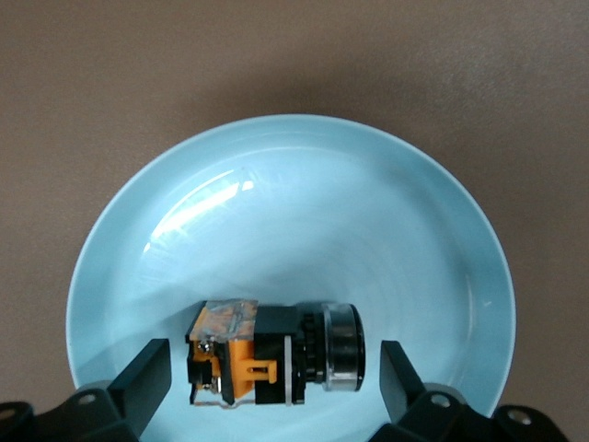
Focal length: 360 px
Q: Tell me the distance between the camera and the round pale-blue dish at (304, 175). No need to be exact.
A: 142 millimeters.
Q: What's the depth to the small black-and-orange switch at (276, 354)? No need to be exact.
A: 129 millimeters.
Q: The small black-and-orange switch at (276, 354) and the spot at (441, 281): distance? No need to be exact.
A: 78 millimeters.
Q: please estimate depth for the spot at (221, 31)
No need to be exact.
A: 141 millimeters.
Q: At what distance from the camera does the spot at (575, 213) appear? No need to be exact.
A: 159 millimeters.
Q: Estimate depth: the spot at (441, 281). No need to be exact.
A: 155 millimeters.
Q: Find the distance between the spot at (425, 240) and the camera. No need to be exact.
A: 151 millimeters.
